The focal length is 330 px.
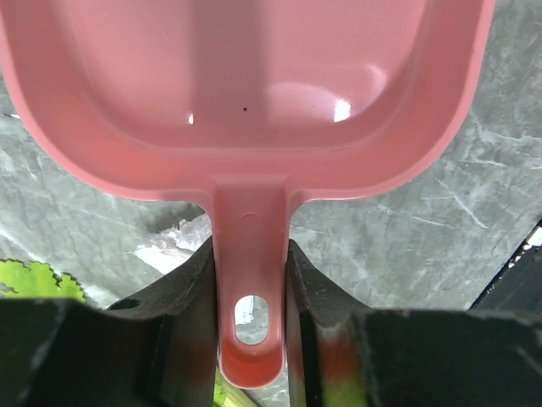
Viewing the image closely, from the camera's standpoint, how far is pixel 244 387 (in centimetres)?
12.9

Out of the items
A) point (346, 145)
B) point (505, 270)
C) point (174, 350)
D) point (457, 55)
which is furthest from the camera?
point (505, 270)

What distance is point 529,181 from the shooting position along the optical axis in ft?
0.574

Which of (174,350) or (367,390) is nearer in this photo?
(367,390)

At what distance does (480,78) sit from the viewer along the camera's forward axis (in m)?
0.140

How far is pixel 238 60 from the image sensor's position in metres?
0.120

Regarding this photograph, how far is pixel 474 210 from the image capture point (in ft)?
0.608

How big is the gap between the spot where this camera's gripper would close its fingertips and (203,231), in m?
0.034

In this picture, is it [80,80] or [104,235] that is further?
[104,235]

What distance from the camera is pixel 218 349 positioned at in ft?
0.404

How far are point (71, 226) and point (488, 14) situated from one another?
0.199 meters

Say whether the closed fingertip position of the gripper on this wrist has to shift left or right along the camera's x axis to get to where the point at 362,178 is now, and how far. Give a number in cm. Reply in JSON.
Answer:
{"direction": "right", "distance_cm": 3.9}

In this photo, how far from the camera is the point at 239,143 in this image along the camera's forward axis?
13.7cm

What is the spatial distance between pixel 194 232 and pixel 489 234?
17.3cm

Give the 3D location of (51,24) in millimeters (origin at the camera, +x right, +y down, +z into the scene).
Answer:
(-72, -59, 107)

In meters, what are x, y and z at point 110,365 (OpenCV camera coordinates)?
(-0.022, 0.022, 0.045)

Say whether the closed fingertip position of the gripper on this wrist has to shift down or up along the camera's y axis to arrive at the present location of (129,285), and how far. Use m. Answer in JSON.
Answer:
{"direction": "down", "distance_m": 0.031}

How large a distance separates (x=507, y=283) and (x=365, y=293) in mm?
99

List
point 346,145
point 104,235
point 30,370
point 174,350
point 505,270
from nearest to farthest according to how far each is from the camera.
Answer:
point 30,370, point 174,350, point 346,145, point 104,235, point 505,270

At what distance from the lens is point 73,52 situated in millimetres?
115

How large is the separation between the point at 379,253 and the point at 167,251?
12.3 cm

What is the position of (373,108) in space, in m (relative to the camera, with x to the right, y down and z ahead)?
(0.041, -0.038, 0.131)

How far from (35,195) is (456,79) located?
187mm

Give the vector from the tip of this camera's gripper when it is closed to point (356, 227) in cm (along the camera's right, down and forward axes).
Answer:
(5.4, -0.5, 3.8)

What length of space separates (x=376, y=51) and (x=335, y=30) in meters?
0.017

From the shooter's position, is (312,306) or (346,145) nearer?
(312,306)

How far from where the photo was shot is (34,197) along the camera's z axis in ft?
0.530
